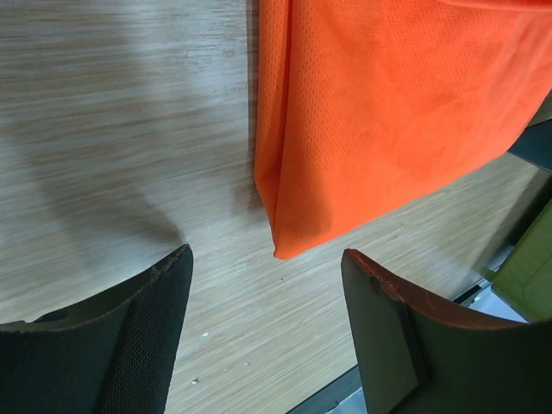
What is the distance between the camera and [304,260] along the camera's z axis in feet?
0.723

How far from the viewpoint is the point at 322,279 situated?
9.90 inches

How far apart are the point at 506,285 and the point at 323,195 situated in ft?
1.784

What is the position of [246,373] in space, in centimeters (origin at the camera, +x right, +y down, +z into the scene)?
(-2.5, 13.6, 27.7)

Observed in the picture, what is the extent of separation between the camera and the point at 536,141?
278 mm

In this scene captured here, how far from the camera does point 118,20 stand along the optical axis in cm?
9.0

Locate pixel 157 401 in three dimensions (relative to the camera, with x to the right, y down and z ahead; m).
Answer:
(-0.036, 0.058, 0.101)

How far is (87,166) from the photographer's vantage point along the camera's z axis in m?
0.108

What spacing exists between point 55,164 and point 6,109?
0.064 feet

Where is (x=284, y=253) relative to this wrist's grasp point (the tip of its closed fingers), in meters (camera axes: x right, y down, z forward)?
(0.007, 0.003, 0.010)

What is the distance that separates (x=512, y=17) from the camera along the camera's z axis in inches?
6.25

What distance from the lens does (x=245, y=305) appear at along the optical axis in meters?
0.213

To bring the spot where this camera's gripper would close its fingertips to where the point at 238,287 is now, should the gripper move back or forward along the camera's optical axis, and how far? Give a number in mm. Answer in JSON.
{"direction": "forward", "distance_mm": 47}

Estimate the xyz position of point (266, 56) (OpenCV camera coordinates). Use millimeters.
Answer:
(-3, -53, 116)

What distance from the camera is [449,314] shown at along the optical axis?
0.073 meters

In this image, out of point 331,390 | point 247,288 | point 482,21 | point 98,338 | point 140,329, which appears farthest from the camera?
point 331,390

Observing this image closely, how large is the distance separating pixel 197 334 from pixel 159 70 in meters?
0.153

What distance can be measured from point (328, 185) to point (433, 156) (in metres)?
0.076

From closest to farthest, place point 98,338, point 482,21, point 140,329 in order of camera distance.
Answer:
point 98,338 < point 140,329 < point 482,21

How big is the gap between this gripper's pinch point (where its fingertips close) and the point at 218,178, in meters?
0.038

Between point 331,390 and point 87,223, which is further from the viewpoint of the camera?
point 331,390

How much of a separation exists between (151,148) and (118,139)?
0.45 inches

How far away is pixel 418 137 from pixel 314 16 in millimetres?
91

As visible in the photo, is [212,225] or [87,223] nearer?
[87,223]

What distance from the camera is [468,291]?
61.2cm

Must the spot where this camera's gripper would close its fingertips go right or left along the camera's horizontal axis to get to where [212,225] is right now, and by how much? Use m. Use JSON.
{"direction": "left", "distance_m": 0.026}

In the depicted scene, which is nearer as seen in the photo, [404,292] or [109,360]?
[109,360]
